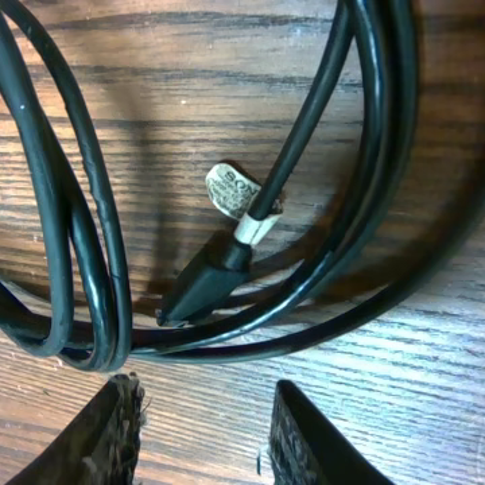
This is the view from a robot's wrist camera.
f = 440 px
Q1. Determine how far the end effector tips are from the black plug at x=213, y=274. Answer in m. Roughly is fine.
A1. 0.03 meters

